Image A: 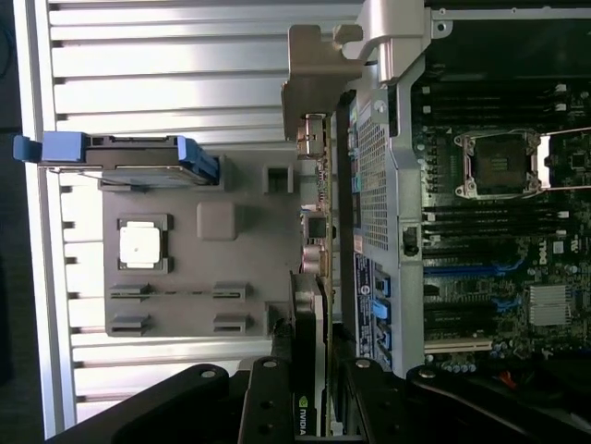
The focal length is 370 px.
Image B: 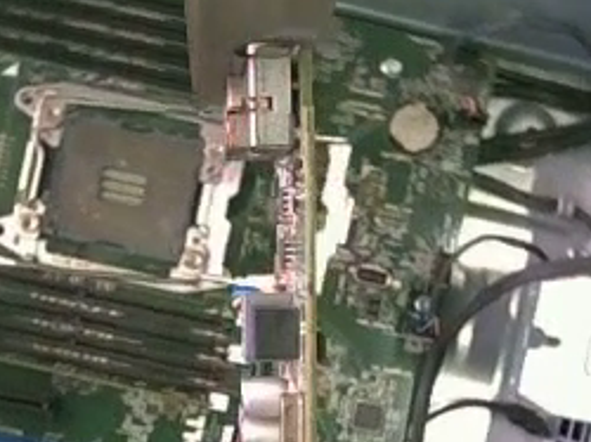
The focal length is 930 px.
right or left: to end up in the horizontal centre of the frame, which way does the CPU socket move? right
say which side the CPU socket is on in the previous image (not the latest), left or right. right
